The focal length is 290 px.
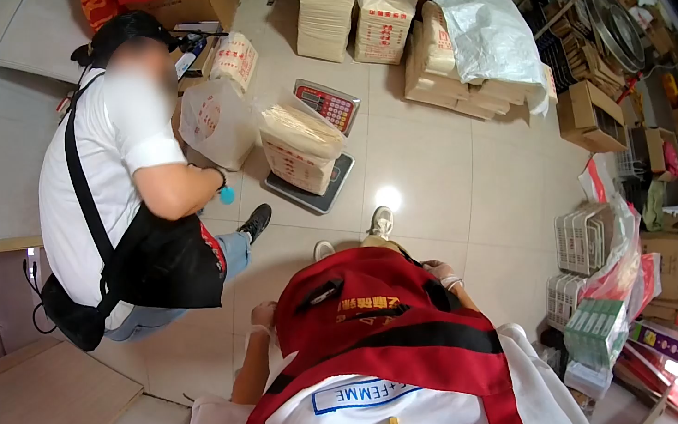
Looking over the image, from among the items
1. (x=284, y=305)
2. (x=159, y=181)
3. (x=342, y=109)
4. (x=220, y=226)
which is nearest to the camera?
(x=159, y=181)

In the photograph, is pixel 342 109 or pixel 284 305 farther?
pixel 342 109

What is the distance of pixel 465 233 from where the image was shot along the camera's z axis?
4.674ft

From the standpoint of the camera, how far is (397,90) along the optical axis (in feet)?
4.685

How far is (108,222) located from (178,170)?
0.622ft

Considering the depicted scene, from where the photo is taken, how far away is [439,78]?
1.135 meters

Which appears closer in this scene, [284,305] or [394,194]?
[284,305]

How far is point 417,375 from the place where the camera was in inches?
7.00

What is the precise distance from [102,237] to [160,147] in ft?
0.654

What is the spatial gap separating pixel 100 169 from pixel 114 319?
0.291m

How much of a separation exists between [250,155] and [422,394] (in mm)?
1354

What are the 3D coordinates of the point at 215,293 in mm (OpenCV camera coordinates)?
(-354, 232, 740)

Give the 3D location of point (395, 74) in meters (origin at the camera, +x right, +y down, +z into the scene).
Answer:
(0.329, -0.766, 1.432)

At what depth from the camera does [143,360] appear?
126.1cm

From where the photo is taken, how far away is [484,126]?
149.1cm

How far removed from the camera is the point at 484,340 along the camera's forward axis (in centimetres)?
21.2

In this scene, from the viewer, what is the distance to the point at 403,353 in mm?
201

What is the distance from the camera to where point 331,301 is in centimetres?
47.8

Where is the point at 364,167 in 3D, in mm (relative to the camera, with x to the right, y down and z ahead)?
(126, -219, 1380)

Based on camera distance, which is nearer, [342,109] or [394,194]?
[342,109]

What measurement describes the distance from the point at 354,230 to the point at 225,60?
103.9cm

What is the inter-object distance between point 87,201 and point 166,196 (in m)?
0.173

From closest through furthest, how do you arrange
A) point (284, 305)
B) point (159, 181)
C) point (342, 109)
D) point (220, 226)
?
point (159, 181) < point (284, 305) < point (342, 109) < point (220, 226)
